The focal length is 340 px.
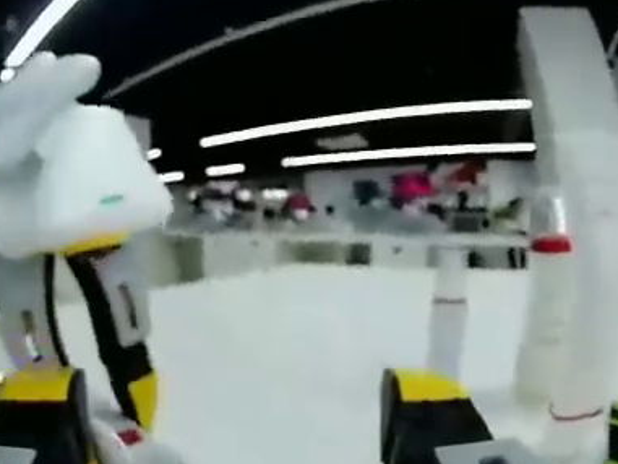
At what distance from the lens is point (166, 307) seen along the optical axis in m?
0.545

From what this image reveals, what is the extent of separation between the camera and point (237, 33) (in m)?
2.840

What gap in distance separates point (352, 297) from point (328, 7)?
272.0 centimetres

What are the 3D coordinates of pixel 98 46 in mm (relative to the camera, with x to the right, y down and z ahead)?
(-2255, -2125, 2918)

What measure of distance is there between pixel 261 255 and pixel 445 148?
3.262 metres

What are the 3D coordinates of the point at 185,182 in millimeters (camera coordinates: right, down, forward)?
(-1958, -800, 5231)

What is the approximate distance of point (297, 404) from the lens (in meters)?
0.255

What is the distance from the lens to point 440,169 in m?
4.687

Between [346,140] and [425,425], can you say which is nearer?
[425,425]

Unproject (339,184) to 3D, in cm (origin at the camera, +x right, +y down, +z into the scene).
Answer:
(45.6, -68.7, 497.3)

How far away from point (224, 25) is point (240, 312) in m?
3.265

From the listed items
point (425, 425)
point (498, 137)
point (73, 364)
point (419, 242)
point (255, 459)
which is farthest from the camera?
point (498, 137)

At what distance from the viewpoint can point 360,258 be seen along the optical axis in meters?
3.370

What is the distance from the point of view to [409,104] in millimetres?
4333

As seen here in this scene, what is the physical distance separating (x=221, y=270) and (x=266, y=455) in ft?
9.795

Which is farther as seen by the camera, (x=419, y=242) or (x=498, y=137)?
(x=498, y=137)

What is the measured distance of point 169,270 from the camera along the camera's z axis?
3649 millimetres

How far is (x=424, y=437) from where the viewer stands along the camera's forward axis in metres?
0.073

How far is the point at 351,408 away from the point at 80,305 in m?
0.491

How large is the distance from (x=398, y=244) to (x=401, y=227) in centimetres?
226.8

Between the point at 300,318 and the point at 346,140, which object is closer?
the point at 300,318

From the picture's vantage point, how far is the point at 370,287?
755mm

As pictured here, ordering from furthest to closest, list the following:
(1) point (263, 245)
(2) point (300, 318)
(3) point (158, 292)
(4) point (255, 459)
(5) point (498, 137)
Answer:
1. (5) point (498, 137)
2. (1) point (263, 245)
3. (3) point (158, 292)
4. (2) point (300, 318)
5. (4) point (255, 459)
